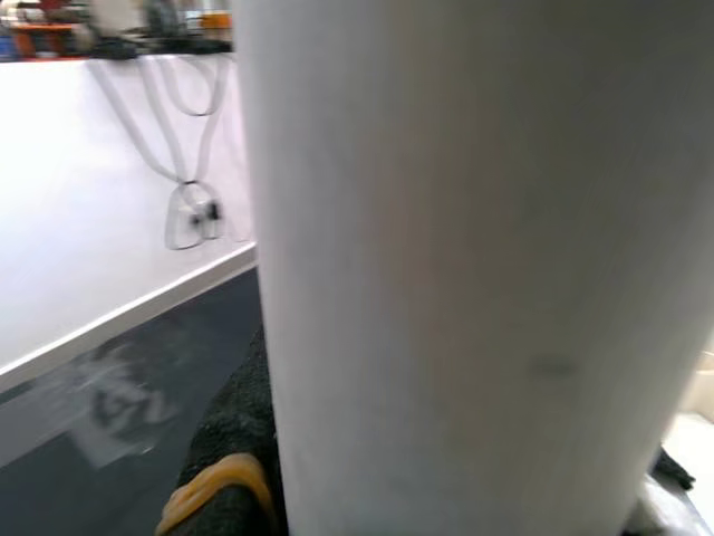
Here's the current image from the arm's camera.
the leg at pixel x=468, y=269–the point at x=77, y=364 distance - 36.8 centimeters
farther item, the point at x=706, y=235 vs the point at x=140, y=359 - the point at x=140, y=359
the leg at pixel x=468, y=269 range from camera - 4.3 centimeters
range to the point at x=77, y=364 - 33.3 centimeters
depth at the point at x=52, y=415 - 29.4 centimeters
